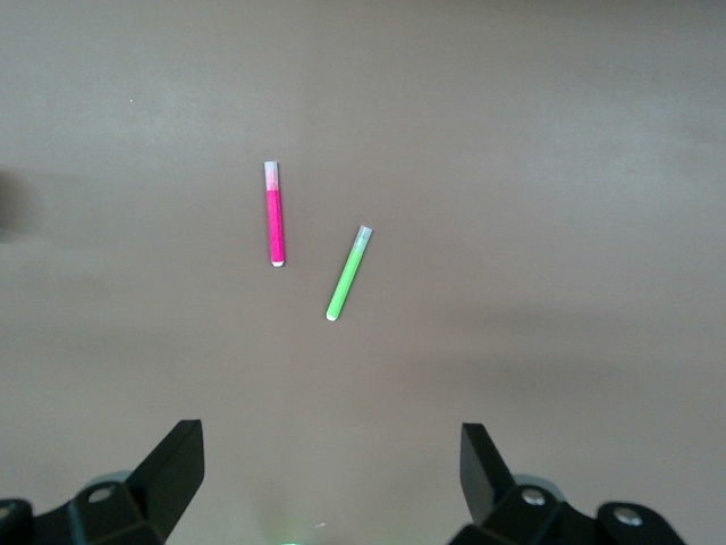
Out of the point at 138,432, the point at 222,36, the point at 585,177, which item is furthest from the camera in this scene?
the point at 138,432

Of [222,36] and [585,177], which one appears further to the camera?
[585,177]

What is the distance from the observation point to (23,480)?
2.035 ft

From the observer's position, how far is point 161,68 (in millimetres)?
534

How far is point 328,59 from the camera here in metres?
0.54

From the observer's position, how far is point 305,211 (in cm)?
56.9

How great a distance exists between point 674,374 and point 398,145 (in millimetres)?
506

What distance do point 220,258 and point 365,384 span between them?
0.853 ft

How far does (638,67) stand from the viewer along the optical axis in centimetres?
54.8

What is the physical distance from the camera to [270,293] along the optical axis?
58.5cm

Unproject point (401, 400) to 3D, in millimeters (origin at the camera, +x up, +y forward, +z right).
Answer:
(-177, 616, 49)

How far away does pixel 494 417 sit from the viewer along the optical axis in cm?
62.4

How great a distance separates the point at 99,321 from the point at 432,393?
1.523 ft

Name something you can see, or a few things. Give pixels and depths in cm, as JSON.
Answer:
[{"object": "magenta pen", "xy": [275, 214], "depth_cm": 56.0}, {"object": "green pen", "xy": [349, 275], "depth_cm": 57.6}]

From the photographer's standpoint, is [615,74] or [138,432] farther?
[138,432]

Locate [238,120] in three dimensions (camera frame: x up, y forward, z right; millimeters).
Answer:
(192, 547, -159)

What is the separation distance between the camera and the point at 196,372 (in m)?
0.60

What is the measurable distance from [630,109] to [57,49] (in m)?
0.71
